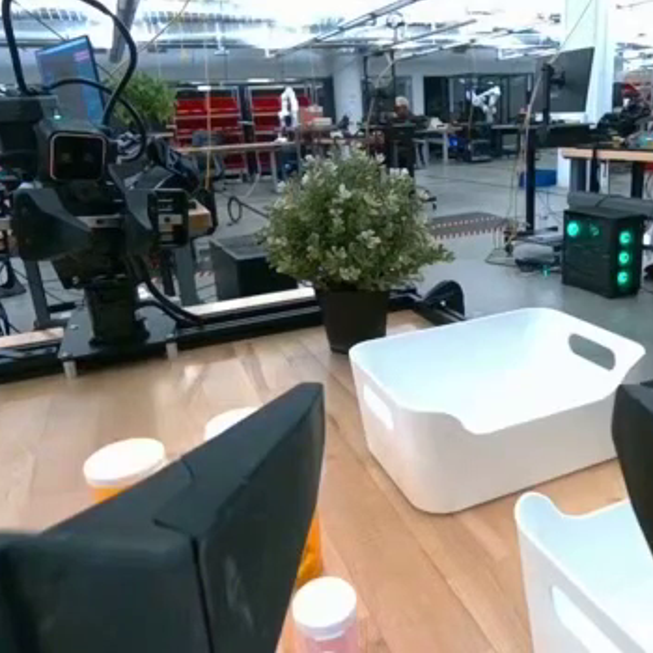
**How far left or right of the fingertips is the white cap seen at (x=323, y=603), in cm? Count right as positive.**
-5

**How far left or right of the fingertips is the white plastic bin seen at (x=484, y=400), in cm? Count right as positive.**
+5

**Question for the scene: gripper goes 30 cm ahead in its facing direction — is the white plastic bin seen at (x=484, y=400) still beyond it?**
Yes

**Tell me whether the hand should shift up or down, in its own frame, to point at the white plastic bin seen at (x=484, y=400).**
down

